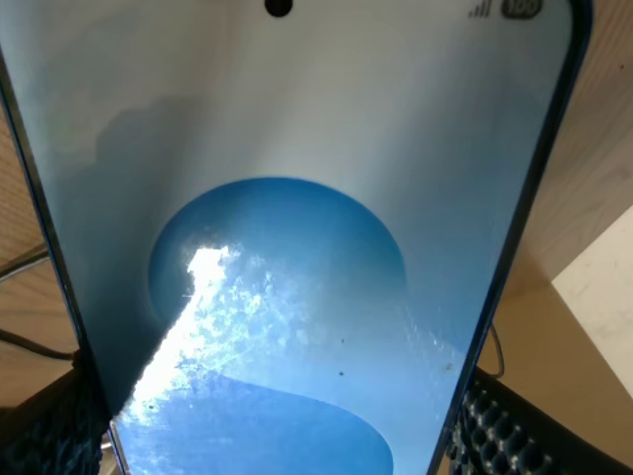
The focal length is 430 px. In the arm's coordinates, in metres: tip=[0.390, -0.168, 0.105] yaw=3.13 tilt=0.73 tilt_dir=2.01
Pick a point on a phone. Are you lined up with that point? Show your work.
Phone: at (284, 149)
Going straight down, the gripper lands at: (276, 390)
Error right in the image ≈ 0.011 m
Error up in the image ≈ 0.050 m
Image right, in the arm's axes = (cos(yaw), sin(yaw)) = (cos(3.13), sin(3.13)) = (-1.000, 0.012)
Image up, in the arm's axes = (-sin(yaw), cos(yaw)) = (-0.012, -1.000)
Move = error right × image right + error up × image up = 0.011 × (-1.000, 0.012) + 0.050 × (-0.012, -1.000) = (-0.012, -0.050) m
Target = tip + move = (0.390, -0.168) + (-0.012, -0.050) = (0.378, -0.218) m
Distance to move = √((-0.012)² + (-0.050)²) = 0.051 m
Lined up (within 0.02 m)? 0.051 ≥ 0.02, so no
